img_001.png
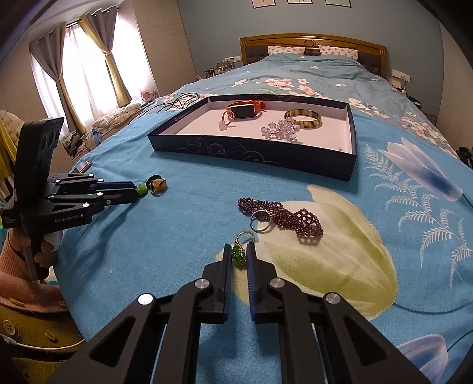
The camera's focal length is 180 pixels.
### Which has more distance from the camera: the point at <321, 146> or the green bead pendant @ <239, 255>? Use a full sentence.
In this photo, of the green bead pendant @ <239, 255> and the point at <321, 146>, the more distant one is the point at <321, 146>.

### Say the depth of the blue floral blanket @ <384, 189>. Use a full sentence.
The camera is separated from the blue floral blanket @ <384, 189> by 5.7 in.

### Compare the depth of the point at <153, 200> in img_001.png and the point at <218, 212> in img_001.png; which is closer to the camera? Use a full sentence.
Out of the point at <153, 200> in img_001.png and the point at <218, 212> in img_001.png, closest to the camera is the point at <218, 212> in img_001.png.

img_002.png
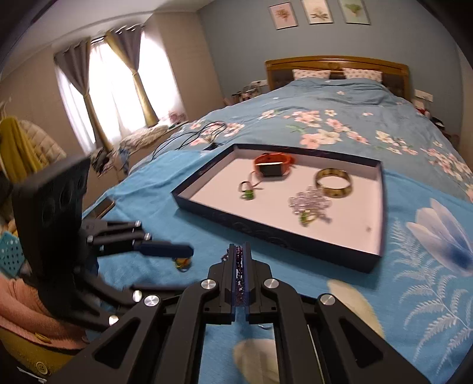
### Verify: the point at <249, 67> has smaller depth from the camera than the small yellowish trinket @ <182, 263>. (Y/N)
N

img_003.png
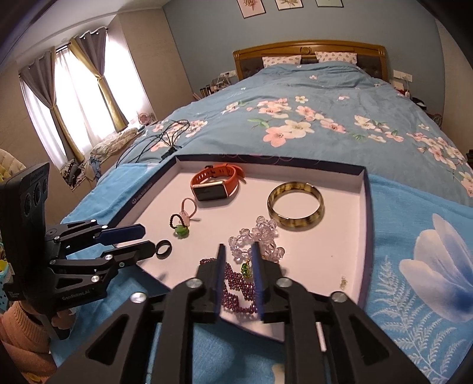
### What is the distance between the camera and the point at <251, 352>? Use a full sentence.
The depth at the point at <251, 352> is 4.1 in.

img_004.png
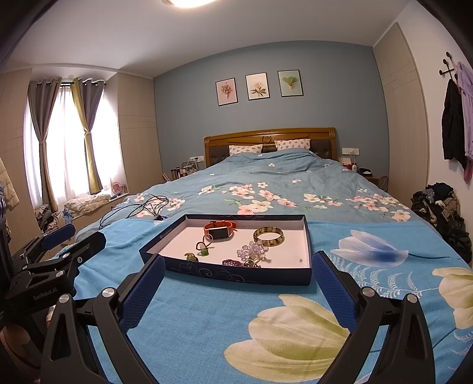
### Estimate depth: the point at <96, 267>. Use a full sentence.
The point at <96, 267> has a depth from the camera of 11.3 in.

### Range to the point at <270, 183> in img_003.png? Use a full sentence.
The camera is separated from the point at <270, 183> in img_003.png by 9.1 in.

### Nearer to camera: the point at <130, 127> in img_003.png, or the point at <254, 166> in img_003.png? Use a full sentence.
Checking the point at <130, 127> in img_003.png against the point at <254, 166> in img_003.png, the one with less depth is the point at <254, 166> in img_003.png.

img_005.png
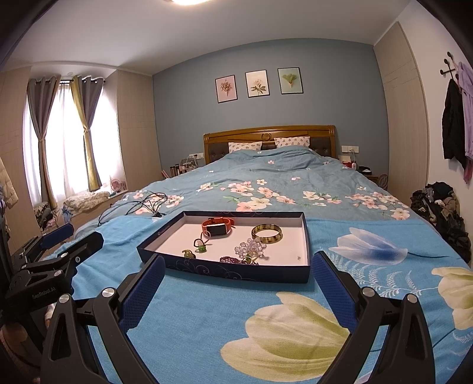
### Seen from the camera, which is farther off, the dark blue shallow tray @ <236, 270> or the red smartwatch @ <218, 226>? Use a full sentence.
Of the dark blue shallow tray @ <236, 270> and the red smartwatch @ <218, 226>, the more distant from the viewpoint is the red smartwatch.

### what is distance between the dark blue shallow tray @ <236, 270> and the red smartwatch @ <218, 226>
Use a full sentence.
In the real scene, the dark blue shallow tray @ <236, 270> and the red smartwatch @ <218, 226> are separated by 5.7 in, point to point.

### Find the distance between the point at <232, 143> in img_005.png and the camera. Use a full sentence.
The estimated depth of the point at <232, 143> in img_005.png from the camera is 90.3 in.

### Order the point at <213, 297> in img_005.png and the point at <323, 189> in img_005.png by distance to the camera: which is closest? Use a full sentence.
The point at <213, 297> in img_005.png and the point at <323, 189> in img_005.png differ in depth, and the closer of them is the point at <213, 297> in img_005.png.

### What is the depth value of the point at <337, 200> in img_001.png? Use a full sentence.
The range from the camera to the point at <337, 200> in img_001.png is 5.8 in.

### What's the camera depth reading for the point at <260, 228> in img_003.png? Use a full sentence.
The point at <260, 228> in img_003.png lies at roughly 6.7 in from the camera.

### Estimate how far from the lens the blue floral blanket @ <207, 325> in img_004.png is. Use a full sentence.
The depth at the blue floral blanket @ <207, 325> in img_004.png is 7.1 in.

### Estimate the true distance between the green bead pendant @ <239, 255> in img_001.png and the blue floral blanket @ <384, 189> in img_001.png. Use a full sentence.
The distance of the green bead pendant @ <239, 255> in img_001.png from the blue floral blanket @ <384, 189> in img_001.png is about 6.4 in.

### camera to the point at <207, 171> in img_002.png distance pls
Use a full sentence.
The point at <207, 171> in img_002.png lies at roughly 13.3 in from the camera.

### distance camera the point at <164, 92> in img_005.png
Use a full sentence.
The camera sees the point at <164, 92> in img_005.png at a depth of 96.9 in.

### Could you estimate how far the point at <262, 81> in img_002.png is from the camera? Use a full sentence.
The distance from the camera to the point at <262, 81> in img_002.png comes out to 83.4 in.

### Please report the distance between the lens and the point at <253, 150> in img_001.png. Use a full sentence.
From the lens, the point at <253, 150> in img_001.png is about 7.5 in away.

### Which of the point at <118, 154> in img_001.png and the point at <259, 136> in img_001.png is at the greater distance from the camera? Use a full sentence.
Between the point at <118, 154> in img_001.png and the point at <259, 136> in img_001.png, the object deeper in the scene is the point at <118, 154> in img_001.png.

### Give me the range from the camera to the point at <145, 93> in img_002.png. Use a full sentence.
From the lens, the point at <145, 93> in img_002.png is about 76.8 in away.

